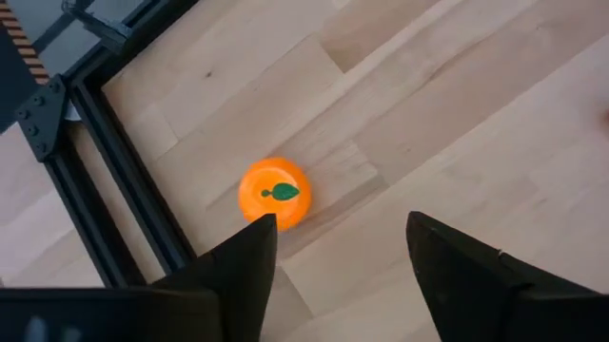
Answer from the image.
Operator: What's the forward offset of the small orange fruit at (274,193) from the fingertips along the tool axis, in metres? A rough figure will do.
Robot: 0.09
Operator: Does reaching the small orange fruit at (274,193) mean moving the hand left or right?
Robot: left
